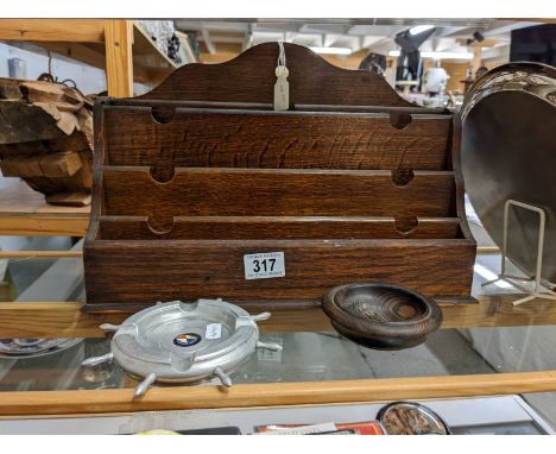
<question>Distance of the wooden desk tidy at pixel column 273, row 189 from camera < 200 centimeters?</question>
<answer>Yep.</answer>
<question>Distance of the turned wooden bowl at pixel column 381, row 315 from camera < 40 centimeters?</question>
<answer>Nope.</answer>
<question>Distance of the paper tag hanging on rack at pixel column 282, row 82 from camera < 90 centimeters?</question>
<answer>Yep.</answer>
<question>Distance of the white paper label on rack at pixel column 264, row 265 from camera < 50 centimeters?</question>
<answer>Nope.</answer>
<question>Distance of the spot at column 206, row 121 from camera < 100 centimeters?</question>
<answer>Yep.</answer>
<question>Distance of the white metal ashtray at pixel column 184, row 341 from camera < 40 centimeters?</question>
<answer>Nope.</answer>
